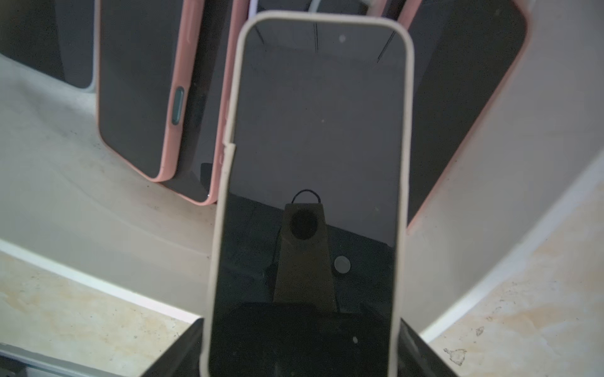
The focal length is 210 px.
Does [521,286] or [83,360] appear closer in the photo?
[521,286]

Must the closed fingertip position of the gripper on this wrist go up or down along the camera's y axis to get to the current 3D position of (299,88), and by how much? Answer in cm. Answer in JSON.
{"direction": "up", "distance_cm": 9.8}

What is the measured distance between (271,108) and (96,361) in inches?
15.05

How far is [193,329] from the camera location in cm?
8.2

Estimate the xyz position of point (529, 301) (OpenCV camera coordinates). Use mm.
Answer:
(214, 89, 195)

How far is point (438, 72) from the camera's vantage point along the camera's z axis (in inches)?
4.16

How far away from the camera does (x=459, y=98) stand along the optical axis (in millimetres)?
110

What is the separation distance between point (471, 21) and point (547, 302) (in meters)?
0.24

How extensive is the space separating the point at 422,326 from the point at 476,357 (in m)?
0.19

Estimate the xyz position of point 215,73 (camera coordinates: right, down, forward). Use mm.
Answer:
(-45, -63, 116)

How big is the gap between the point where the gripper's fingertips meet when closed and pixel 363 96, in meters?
0.10

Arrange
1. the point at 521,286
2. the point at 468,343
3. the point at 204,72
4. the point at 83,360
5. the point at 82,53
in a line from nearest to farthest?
the point at 204,72 → the point at 82,53 → the point at 521,286 → the point at 468,343 → the point at 83,360

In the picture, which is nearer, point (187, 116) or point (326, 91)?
point (326, 91)

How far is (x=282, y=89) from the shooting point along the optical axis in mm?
100

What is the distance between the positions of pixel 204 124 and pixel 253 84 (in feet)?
0.14

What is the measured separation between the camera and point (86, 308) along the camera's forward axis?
243 mm

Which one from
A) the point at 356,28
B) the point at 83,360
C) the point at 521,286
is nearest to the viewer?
the point at 356,28

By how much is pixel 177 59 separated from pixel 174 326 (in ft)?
0.83

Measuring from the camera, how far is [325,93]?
9.8 centimetres

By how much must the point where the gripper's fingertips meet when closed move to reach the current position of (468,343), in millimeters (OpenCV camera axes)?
(175, 89, 122)

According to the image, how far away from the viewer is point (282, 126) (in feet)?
0.34

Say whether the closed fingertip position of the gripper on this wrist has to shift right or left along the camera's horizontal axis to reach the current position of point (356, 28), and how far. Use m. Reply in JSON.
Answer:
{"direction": "right", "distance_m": 0.023}

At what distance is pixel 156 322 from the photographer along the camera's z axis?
24.1cm

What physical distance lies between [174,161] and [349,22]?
0.12m

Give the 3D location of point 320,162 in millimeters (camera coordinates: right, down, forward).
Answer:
(11, -16, 104)

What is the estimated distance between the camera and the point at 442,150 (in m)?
0.12

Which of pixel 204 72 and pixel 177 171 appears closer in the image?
pixel 204 72
